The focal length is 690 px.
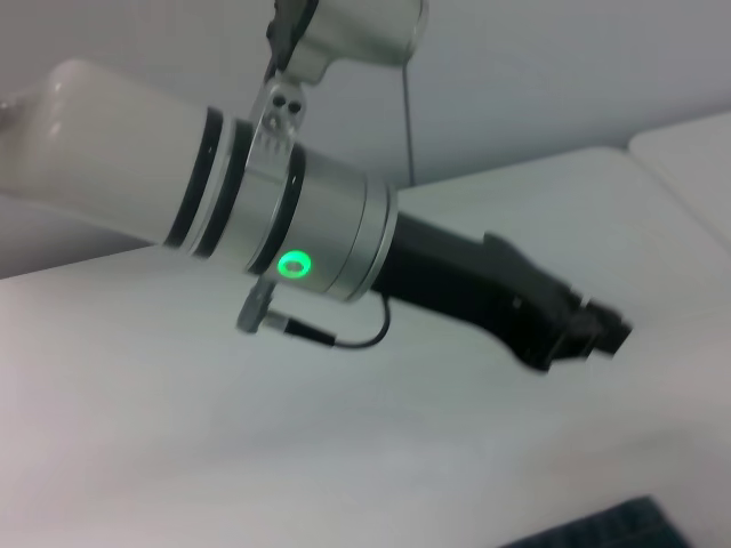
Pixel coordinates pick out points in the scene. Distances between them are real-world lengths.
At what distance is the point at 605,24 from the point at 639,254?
199 millimetres

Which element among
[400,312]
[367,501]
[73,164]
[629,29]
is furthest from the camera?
[629,29]

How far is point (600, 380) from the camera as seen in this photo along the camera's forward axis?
0.43 m

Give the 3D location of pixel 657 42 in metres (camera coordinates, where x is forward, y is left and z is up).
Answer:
(0.595, -0.242, 0.198)

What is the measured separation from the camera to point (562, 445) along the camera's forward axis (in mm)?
401

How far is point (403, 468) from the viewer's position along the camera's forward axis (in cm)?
40.2

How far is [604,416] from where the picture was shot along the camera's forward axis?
0.41 meters

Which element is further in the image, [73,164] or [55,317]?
[55,317]

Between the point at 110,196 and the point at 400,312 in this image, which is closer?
the point at 110,196

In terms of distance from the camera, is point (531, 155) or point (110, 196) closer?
point (110, 196)

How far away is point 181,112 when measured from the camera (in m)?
0.25

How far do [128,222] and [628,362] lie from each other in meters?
0.32

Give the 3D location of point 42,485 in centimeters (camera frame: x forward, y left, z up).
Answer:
(42.1, 19.8, -12.7)

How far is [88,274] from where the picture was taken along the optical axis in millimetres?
577

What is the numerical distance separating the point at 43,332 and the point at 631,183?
0.48 metres

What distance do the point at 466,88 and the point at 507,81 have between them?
0.118ft

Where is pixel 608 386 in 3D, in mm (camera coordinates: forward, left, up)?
(431, -146, -68)

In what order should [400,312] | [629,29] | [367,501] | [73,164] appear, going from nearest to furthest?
[73,164] < [367,501] < [400,312] < [629,29]

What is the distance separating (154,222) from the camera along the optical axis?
10.02 inches

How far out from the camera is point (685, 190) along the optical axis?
571mm

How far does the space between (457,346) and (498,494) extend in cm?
11.4

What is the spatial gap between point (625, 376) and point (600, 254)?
12.0 centimetres

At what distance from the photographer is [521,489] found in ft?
1.26
